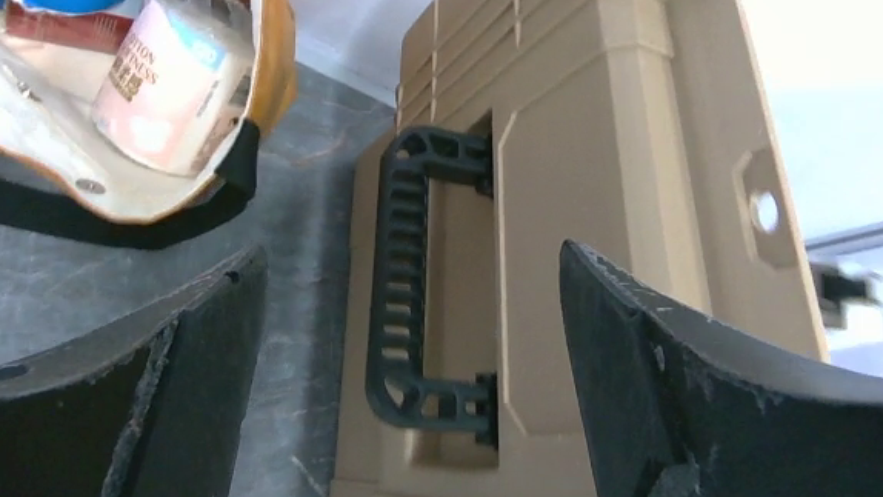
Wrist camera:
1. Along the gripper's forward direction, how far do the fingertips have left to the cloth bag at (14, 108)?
138 mm
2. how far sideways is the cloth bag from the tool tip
Left by 198 mm
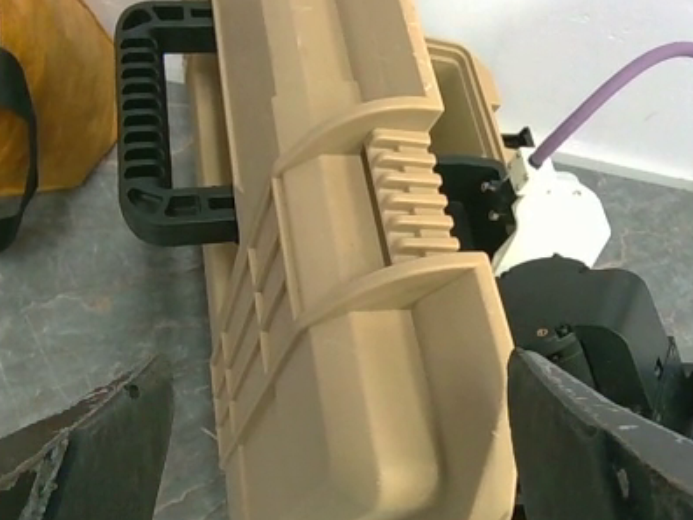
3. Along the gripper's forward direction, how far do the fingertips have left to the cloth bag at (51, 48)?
325 mm
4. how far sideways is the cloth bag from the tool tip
Left by 191 mm
